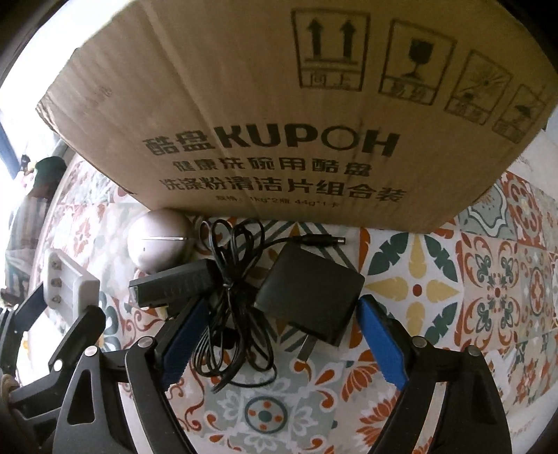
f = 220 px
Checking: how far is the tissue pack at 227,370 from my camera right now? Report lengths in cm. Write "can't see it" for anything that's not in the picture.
can't see it
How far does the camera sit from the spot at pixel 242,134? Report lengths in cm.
approx. 7.0 cm
